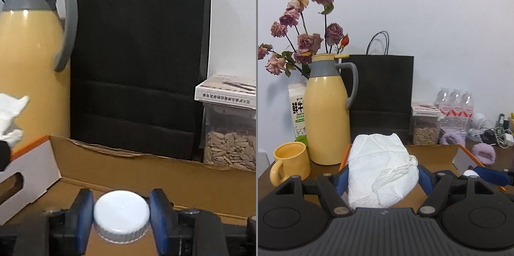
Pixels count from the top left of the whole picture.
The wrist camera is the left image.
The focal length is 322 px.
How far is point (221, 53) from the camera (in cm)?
58.0
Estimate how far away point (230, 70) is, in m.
0.582
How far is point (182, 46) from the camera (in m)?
0.493
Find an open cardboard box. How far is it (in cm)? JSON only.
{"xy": [176, 181], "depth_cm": 39.8}
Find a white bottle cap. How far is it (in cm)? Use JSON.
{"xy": [120, 215], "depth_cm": 11.3}
